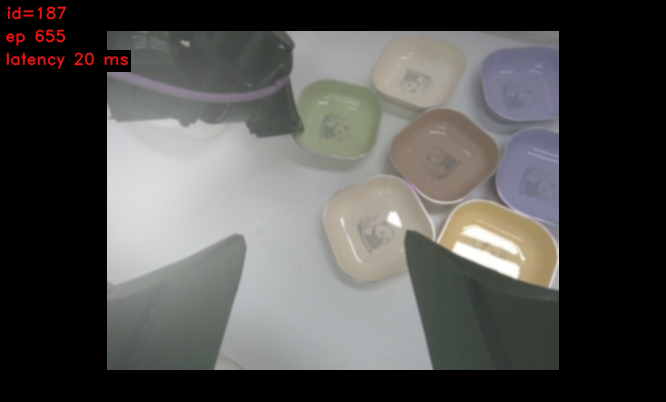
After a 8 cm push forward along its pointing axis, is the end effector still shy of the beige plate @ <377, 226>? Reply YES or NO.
YES

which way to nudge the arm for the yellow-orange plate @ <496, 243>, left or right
Right

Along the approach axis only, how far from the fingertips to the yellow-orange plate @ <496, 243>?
~12.7 cm

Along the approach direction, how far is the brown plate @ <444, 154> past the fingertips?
~26.7 cm

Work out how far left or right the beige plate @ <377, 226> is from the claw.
Right: 7.3 cm

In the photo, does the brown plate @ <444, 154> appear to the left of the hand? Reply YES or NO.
NO

